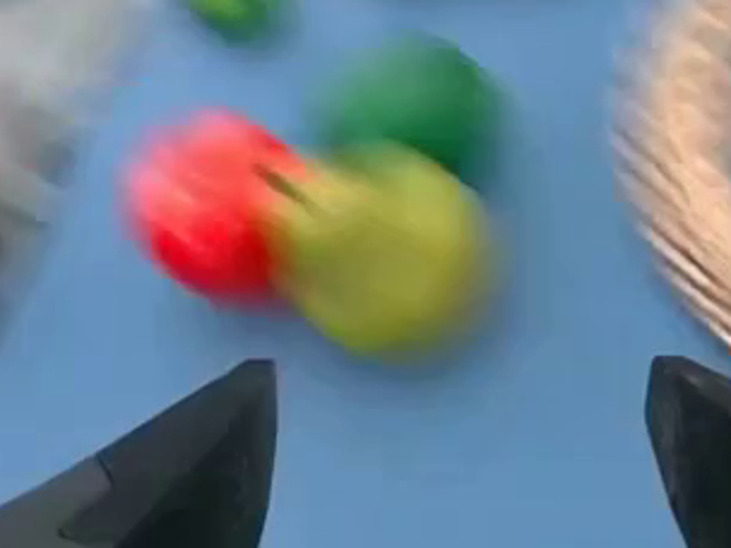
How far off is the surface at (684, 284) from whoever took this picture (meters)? I'd estimate 0.274 meters.
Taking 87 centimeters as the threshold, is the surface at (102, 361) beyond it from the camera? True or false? False.
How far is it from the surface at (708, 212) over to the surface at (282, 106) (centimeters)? That's roughly 24.2 centimeters.
